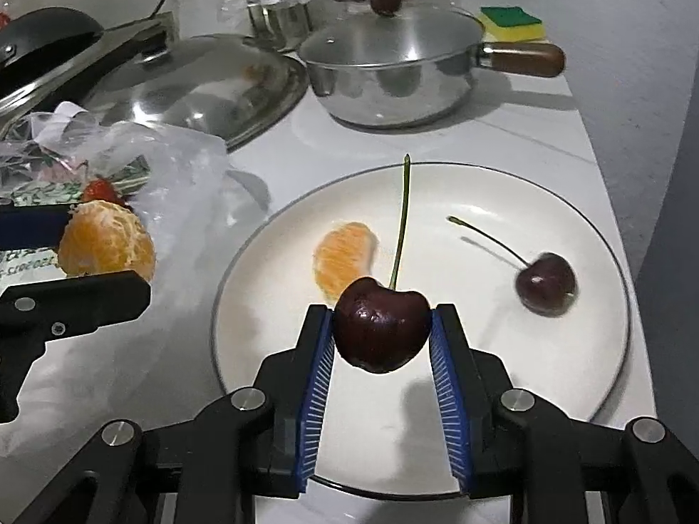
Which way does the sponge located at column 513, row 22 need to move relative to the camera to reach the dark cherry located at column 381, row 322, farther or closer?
closer
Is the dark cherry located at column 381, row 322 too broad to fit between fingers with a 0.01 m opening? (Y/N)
Y
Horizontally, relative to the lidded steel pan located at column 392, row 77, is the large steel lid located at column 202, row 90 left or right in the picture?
left
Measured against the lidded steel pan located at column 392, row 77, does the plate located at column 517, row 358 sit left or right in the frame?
right
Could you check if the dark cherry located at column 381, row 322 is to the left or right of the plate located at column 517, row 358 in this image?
left
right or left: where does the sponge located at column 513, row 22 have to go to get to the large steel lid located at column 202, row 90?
left
